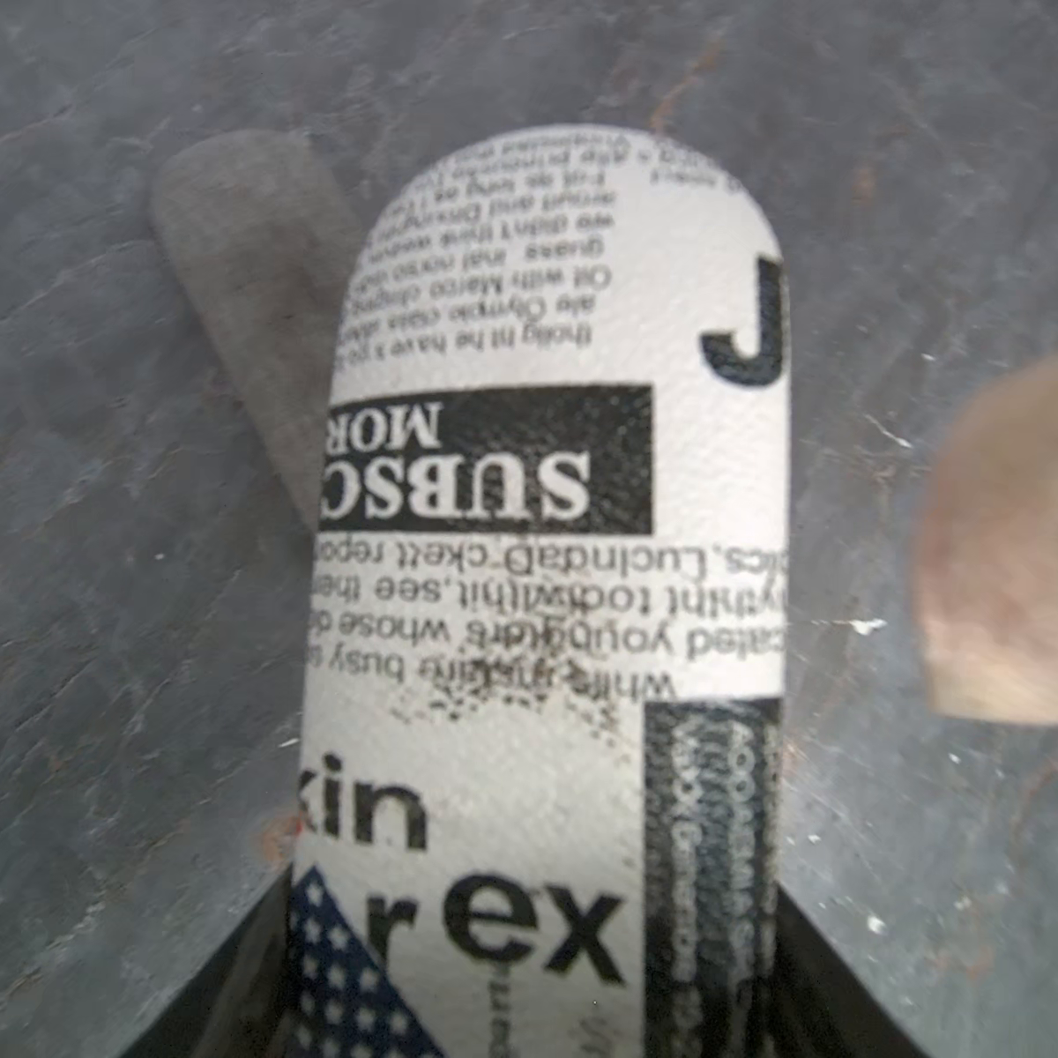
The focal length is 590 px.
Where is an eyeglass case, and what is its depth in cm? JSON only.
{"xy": [542, 586], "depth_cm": 6.5}
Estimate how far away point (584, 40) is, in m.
0.288
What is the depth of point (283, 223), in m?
0.195
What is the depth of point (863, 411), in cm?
27.2
